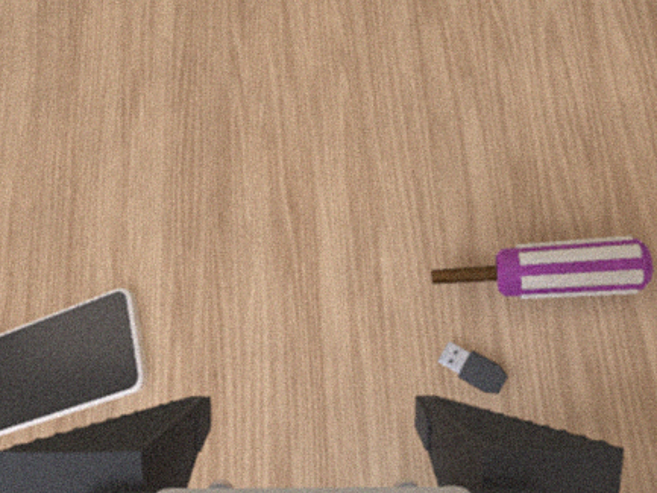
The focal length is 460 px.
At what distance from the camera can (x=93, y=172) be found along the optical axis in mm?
347

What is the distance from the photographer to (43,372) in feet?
1.02

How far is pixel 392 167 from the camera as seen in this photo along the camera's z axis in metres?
0.28

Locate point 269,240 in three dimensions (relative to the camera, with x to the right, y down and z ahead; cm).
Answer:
(-3.7, -0.3, 29.1)

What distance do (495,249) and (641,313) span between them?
0.238 feet

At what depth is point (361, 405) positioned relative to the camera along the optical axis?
0.825 feet

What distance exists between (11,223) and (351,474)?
12.50 inches

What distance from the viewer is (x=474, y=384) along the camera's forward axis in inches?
9.10

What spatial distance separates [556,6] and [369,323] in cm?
20.9

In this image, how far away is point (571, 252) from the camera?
0.705 ft

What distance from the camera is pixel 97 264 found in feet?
1.07

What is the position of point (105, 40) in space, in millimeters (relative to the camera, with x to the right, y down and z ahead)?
(-178, -164, 374)

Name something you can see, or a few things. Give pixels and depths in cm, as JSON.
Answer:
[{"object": "phone", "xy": [58, 364], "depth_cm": 30.7}, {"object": "screwdriver", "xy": [562, 269], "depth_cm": 21.5}, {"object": "USB stick", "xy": [474, 369], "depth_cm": 23.2}]

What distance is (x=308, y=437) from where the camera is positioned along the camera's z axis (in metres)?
0.26
